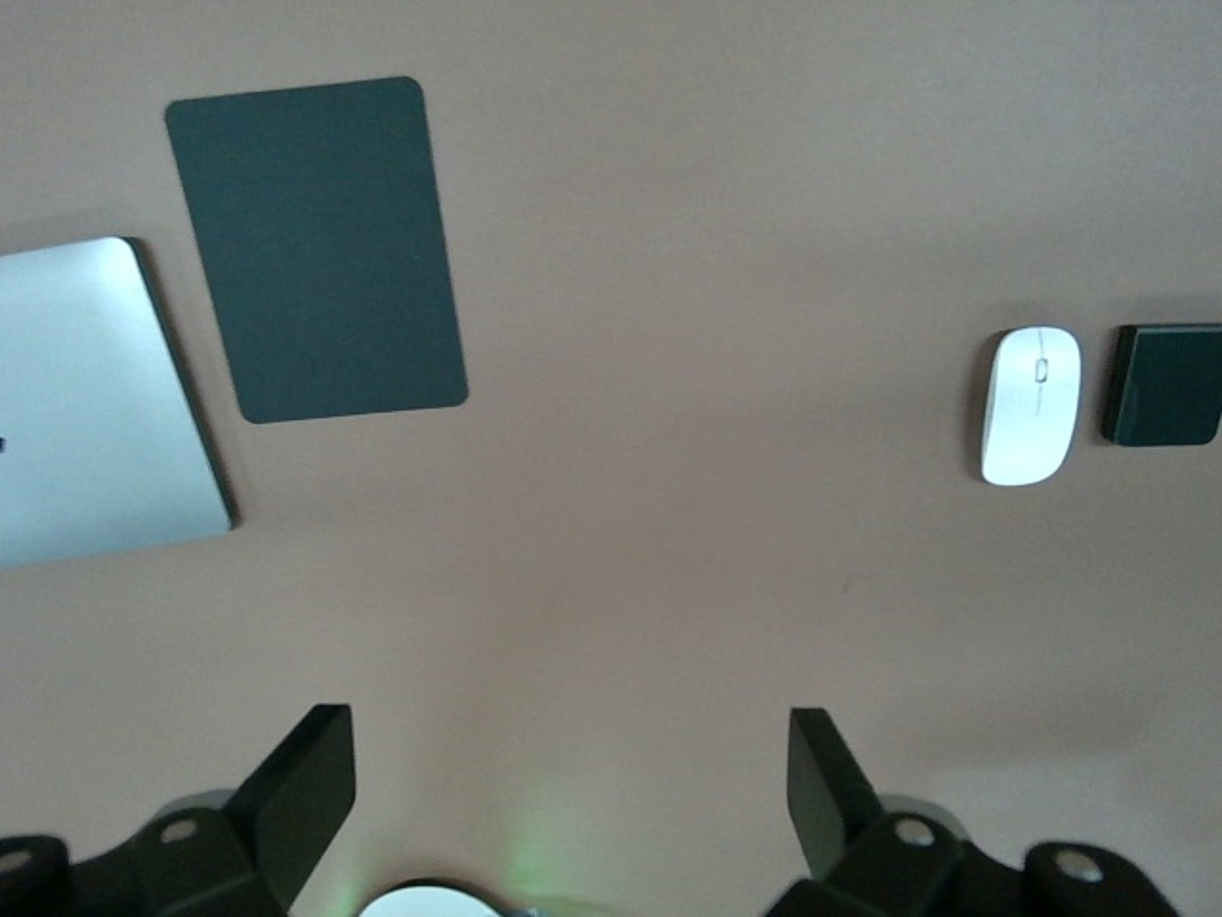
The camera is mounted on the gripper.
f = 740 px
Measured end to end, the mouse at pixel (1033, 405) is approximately 11.1 centimeters.
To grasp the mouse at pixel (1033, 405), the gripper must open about 6.3 centimeters.
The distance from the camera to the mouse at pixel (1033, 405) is 49.6 centimeters.
